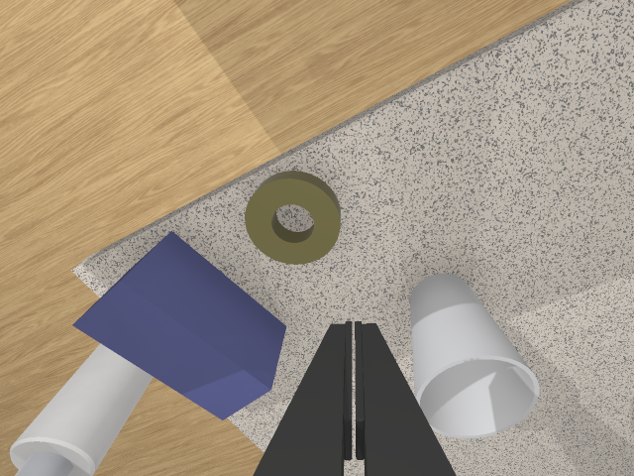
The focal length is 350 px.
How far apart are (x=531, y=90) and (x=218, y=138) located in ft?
2.73

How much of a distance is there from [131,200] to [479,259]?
3.303 feet

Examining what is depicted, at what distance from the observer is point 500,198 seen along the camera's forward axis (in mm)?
263

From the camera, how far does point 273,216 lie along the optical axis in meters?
0.28

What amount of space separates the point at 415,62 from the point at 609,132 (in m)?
0.67

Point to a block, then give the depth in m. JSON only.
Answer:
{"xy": [189, 328], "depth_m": 0.258}

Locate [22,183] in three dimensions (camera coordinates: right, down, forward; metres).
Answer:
(-0.785, -0.145, 1.057)

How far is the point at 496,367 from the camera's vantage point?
0.835 feet

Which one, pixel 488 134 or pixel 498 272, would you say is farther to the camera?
pixel 498 272

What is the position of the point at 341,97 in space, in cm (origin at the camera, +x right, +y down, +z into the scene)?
(6.5, -34.3, 86.2)

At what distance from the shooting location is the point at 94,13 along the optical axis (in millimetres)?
841

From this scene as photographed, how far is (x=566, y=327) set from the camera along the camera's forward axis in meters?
0.32

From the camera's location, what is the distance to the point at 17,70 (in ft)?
3.01

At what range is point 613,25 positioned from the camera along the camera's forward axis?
0.20 metres

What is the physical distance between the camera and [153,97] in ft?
2.99

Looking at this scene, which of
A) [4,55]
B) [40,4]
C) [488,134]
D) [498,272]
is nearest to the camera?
[488,134]

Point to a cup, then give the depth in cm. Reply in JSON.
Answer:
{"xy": [469, 385], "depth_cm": 26.4}

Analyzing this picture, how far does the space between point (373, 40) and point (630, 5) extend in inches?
26.62

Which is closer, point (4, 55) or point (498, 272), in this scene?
point (498, 272)
